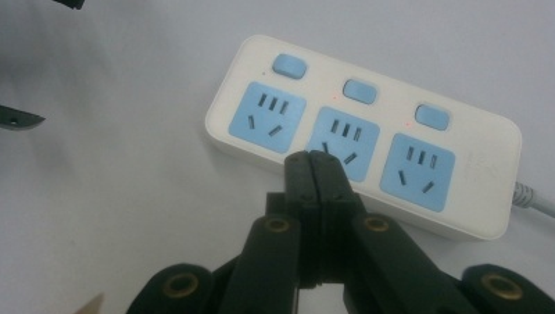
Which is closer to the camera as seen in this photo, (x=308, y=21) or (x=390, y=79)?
(x=390, y=79)

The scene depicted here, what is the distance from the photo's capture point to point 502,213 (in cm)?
15.1

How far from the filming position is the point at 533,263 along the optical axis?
0.571ft

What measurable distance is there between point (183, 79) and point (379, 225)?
17.1 centimetres

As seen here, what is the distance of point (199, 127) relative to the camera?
194mm

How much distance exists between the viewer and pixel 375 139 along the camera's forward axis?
0.527ft

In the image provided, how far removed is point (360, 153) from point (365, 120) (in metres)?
0.019

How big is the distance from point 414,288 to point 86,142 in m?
0.203

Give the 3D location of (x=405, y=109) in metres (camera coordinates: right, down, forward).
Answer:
(0.071, -0.027, 0.166)

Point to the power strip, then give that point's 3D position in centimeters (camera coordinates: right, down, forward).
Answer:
(364,135), at (4.7, -1.2, 16.1)

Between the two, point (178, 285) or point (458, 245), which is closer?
point (178, 285)

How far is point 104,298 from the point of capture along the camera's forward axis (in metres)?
0.169

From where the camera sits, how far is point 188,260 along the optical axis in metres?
0.174

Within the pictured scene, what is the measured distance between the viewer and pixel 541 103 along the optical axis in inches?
7.87

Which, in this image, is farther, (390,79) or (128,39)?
(128,39)

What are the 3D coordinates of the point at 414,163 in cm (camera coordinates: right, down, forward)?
(7.2, 0.3, 15.8)

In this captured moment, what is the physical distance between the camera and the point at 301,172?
0.097 metres

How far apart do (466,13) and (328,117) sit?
150 millimetres
